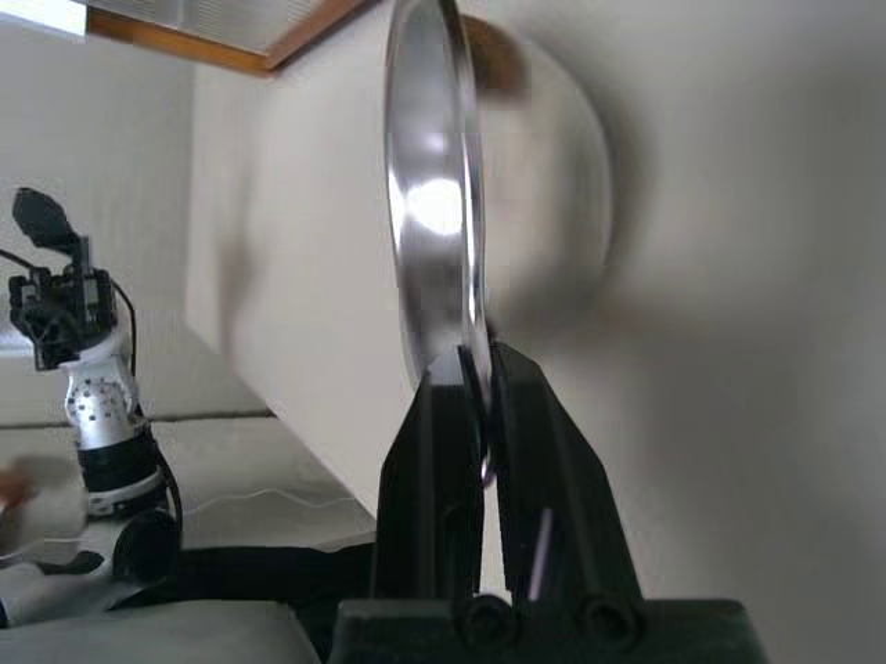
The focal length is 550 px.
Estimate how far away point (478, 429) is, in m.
0.082
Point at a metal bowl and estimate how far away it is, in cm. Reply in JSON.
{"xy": [496, 144], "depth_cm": 21.0}
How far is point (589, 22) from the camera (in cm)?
17.5
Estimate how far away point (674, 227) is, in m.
0.160
